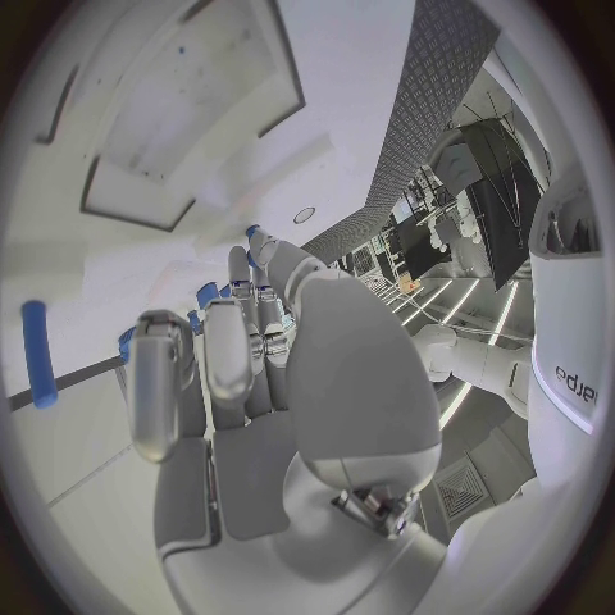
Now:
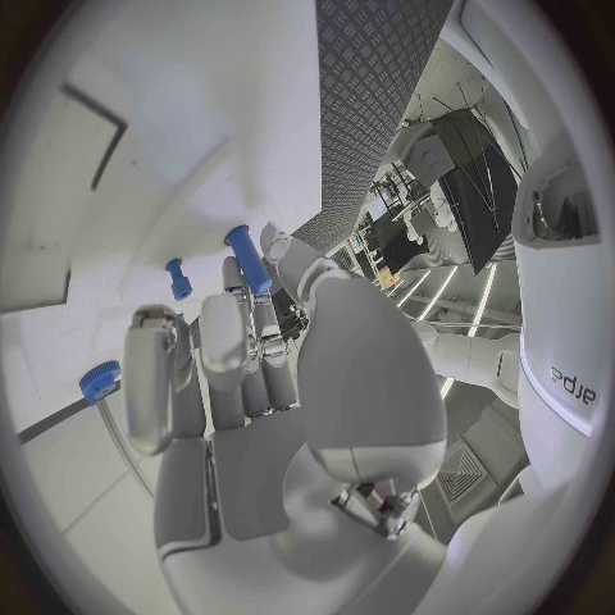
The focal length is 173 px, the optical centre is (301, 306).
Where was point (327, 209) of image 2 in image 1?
[366, 206]
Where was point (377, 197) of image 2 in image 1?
[402, 200]
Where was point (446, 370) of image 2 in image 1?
[463, 374]
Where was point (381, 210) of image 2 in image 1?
[405, 213]
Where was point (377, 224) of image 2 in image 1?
[400, 227]
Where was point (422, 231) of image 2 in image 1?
[446, 239]
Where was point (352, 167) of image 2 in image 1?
[394, 172]
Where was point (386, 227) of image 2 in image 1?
[409, 231]
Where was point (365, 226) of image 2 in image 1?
[388, 227]
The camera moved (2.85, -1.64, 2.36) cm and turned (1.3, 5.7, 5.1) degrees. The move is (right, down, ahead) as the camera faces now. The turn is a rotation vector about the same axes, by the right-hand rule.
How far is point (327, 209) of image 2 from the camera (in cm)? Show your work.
Same point in image 1: (366, 206)
Lens distortion: too large to triangulate
Depth: about 23.1 cm
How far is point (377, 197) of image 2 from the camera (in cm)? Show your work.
Same point in image 1: (402, 200)
Lens distortion: too large to triangulate
Depth: about 212.8 cm
